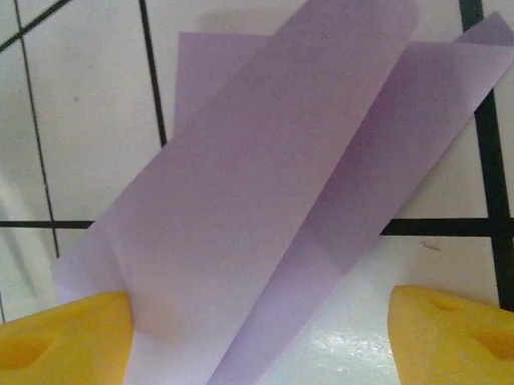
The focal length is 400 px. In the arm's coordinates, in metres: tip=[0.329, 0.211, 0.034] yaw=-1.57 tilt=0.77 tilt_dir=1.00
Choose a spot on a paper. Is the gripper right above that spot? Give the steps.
Paper: pixel (289, 190)
Going straight down, the gripper lands at: (300, 285)
Gap right in the picture ~ 0.000 m
Gap up in the picture ~ 0.026 m
Picture right, in the arm's axes = (cos(yaw), sin(yaw)) = (cos(-1.57), sin(-1.57)) = (0.001, -1.000)
Picture up, in the arm's axes = (-sin(yaw), cos(yaw)) = (1.000, 0.001)
Move = gap right * picture right + gap up * picture up = 0.000 * (0.001, -1.000) + 0.026 * (1.000, 0.001) = (0.026, 0.000) m
Goal = tip + move = (0.329, 0.211) + (0.026, 0.000) = (0.355, 0.211) m
Length of the move = sqrt(0.026**2 + 0.000**2) = 0.026 m
Lined up (within 0.02 m)? 0.026 >= 0.02, so no
